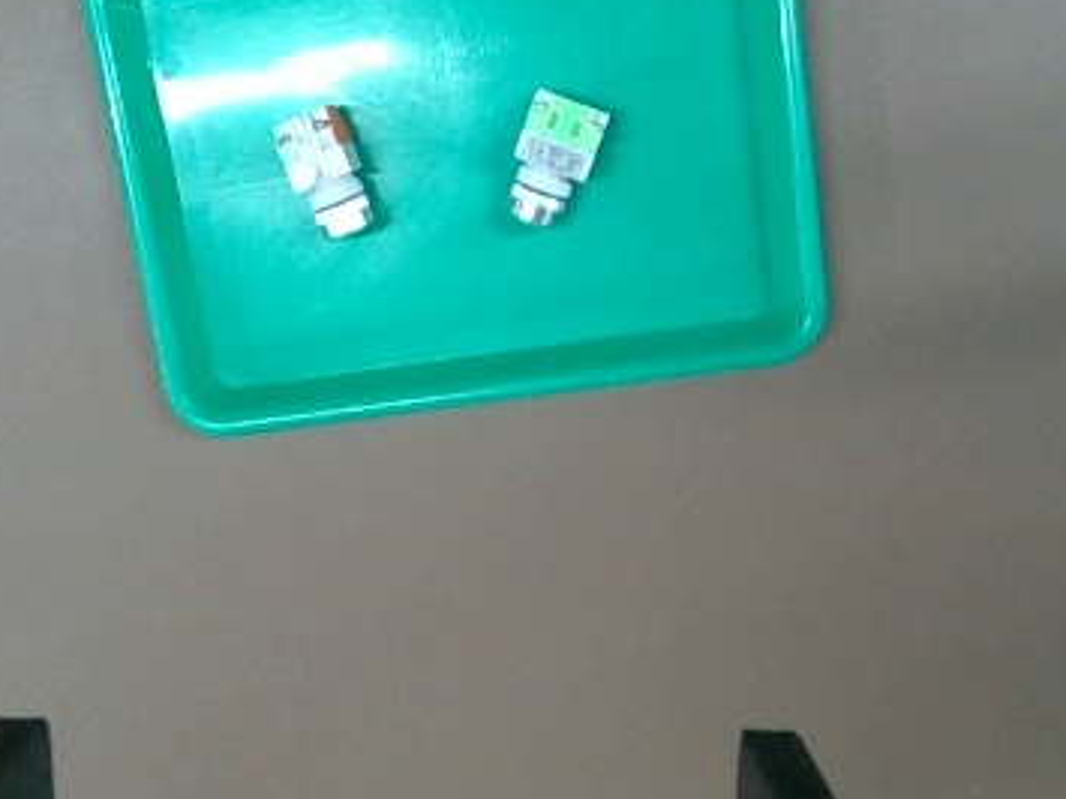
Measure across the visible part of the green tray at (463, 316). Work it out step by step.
Real size: about 34.0 cm
Edge pixels: (126, 206), (809, 85)
Size in the image = sqrt((809 - 126)^2 + (206 - 85)^2) = 694 px
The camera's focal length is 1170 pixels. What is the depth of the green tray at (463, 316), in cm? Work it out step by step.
Depth = focal length * real size / size in the image = 1170 * 34.0 / 694 = 57.3 cm
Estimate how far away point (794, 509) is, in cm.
61.9
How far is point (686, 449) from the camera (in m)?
0.616
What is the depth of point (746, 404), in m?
0.609
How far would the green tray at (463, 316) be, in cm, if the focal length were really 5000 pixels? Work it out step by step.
Depth = focal length * real size / size in the image = 5000 * 34.0 / 694 = 245.0 cm
